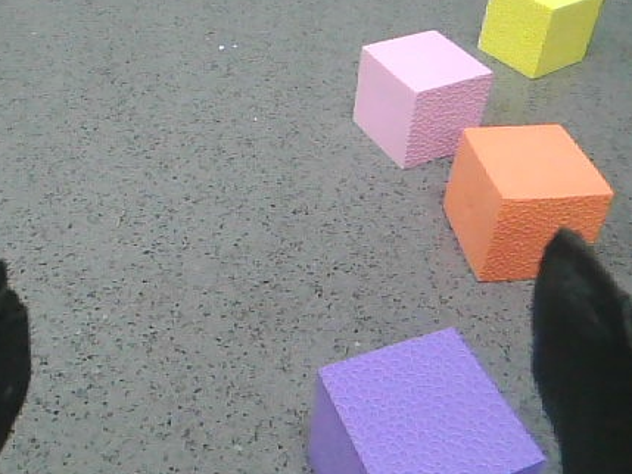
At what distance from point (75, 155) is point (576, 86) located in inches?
14.90

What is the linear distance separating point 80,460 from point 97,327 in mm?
69

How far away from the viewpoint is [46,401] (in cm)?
32.6

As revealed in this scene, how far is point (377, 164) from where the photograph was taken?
46.9 cm

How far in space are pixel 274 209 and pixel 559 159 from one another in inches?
6.36

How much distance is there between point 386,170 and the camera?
466 millimetres

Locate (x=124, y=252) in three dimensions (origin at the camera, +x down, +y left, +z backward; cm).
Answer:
(0.8, 10.4, -39.4)

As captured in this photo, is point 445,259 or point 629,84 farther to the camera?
point 629,84

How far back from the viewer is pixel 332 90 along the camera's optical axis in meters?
0.532

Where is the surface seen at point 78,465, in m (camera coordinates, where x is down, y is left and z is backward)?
(0.093, 0.097, -0.306)

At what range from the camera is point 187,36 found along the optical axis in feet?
1.903

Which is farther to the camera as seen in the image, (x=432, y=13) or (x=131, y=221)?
(x=432, y=13)

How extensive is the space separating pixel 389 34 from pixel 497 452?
0.427 meters

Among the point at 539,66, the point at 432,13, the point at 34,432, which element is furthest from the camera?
the point at 432,13

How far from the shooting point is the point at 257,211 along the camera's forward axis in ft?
1.402

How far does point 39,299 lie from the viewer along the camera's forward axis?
0.366 meters

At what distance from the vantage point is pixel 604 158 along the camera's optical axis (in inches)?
19.41

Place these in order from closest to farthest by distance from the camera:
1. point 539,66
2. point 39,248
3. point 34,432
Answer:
point 34,432
point 39,248
point 539,66

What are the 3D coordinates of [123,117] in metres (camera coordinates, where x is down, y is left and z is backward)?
(-0.082, 0.132, -0.488)

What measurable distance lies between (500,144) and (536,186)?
3.6 centimetres

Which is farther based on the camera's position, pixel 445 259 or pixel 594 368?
pixel 445 259

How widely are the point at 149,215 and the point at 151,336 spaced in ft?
0.288

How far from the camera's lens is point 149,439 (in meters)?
0.317
